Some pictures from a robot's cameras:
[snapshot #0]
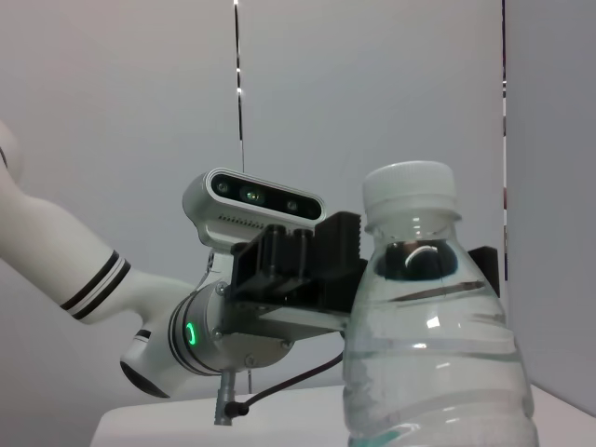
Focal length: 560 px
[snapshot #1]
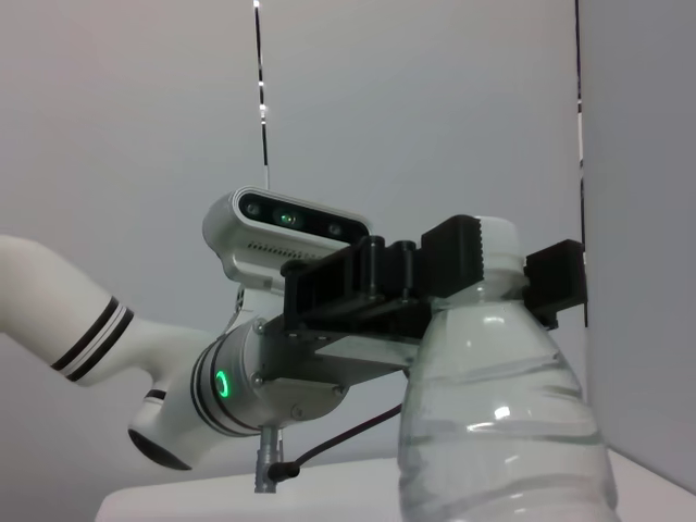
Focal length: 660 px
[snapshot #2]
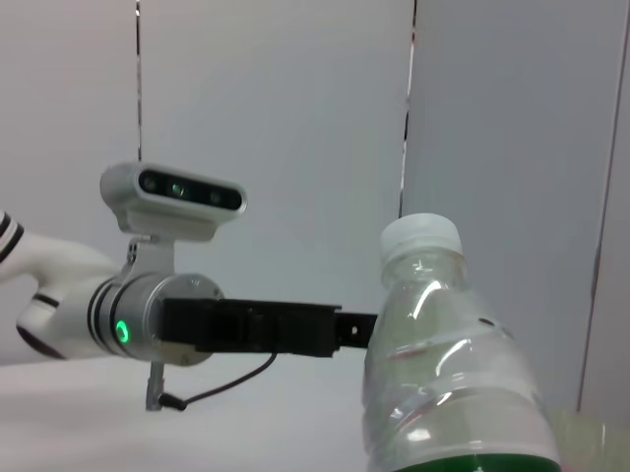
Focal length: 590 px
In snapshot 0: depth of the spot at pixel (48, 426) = 798 mm.
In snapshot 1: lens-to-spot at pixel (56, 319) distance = 413 mm.
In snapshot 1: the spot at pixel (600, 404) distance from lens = 851 mm.
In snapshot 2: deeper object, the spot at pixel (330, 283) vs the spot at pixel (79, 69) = The spot at pixel (330, 283).
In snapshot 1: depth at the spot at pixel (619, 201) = 775 mm.
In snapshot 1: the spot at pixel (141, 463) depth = 795 mm.
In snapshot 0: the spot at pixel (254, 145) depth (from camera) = 811 mm.
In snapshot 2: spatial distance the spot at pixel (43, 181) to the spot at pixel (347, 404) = 486 mm.
